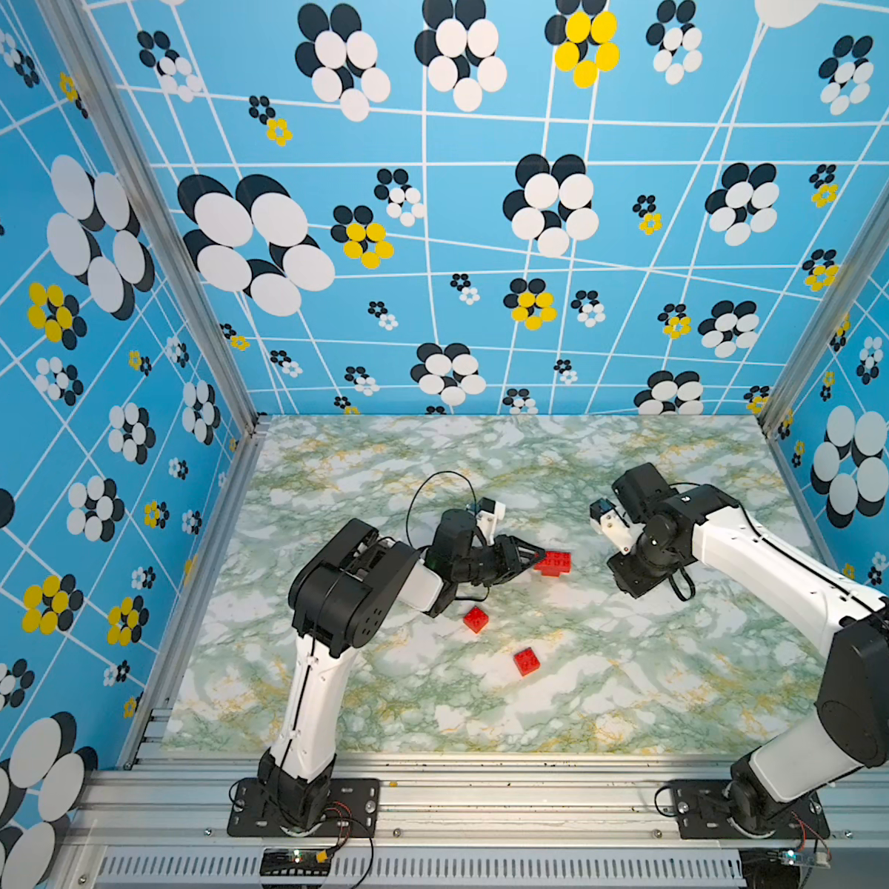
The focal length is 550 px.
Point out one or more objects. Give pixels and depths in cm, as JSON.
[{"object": "small red lego brick", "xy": [527, 663], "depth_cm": 86.3}, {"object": "red lego brick", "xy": [476, 618], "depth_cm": 91.3}]
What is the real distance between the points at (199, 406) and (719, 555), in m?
0.974
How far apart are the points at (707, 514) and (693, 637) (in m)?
0.398
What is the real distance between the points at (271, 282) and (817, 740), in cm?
105.1
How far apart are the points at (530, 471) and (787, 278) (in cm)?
59.4
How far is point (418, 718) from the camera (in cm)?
83.3
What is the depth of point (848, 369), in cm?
101.0
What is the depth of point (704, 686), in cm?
85.8
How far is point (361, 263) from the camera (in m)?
0.990
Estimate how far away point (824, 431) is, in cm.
108.3
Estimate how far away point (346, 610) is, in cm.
55.9
